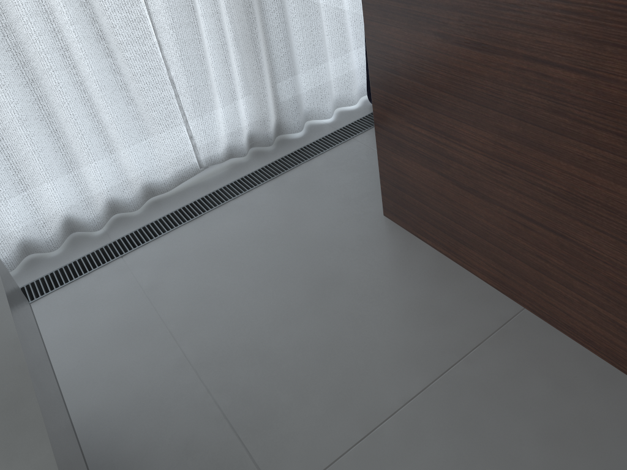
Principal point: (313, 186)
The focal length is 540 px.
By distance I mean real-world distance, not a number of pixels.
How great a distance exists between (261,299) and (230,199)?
1.85 ft

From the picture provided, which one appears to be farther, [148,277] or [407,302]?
[148,277]

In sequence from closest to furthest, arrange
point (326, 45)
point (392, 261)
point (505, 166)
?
point (505, 166) < point (392, 261) < point (326, 45)

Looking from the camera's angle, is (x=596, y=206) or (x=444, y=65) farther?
(x=444, y=65)

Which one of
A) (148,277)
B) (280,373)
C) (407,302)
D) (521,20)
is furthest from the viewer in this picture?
(148,277)

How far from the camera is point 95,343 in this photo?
5.27ft

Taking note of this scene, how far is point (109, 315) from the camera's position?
1690mm

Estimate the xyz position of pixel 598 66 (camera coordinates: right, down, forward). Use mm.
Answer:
(518, -219, 983)

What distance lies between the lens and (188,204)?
6.95 ft

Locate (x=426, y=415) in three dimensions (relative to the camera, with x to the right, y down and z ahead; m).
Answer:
(0.26, 0.53, 1.26)

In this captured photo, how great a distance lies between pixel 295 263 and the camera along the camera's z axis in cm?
175

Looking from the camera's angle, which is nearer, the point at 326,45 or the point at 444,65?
the point at 444,65

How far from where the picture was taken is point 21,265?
1968mm

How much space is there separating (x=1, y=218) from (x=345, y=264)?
1.19 meters

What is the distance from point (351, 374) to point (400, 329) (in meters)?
0.19

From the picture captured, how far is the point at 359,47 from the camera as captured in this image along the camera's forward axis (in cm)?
248

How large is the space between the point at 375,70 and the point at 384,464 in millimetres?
1009

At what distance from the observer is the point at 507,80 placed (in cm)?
117

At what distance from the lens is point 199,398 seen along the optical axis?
4.58 feet

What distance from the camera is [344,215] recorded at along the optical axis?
75.4 inches

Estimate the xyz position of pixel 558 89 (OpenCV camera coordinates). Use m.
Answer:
(0.49, -0.19, 1.07)

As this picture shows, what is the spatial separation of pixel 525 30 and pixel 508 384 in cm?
81

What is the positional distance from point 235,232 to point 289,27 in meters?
0.89
